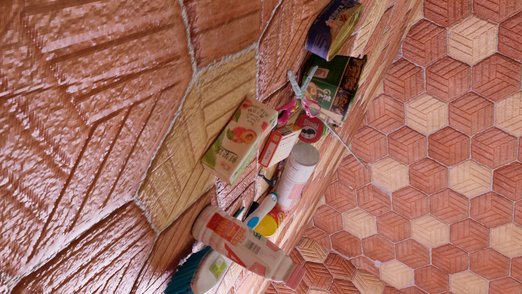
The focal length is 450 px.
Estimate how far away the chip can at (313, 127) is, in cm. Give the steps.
Edges: (294, 124), (325, 124)
Real span across the view ≈ 7.7 cm
Span in pixels = 325 - 294 = 31 px
Depth = focal length * real span / span in pixels = 450 * 7.7 / 31 = 111.8 cm
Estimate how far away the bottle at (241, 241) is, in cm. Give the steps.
Edges: (197, 217), (301, 279)
Real span across the view ≈ 20.1 cm
Span in pixels = sqrt((301 - 197)^2 + (279 - 217)^2) = 121 px
Depth = focal length * real span / span in pixels = 450 * 20.1 / 121 = 74.8 cm
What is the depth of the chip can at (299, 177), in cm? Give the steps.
Edges: (311, 144), (277, 208)
Real span across the view ≈ 18.3 cm
Span in pixels = sqrt((311 - 277)^2 + (208 - 144)^2) = 72 px
Depth = focal length * real span / span in pixels = 450 * 18.3 / 72 = 114.4 cm
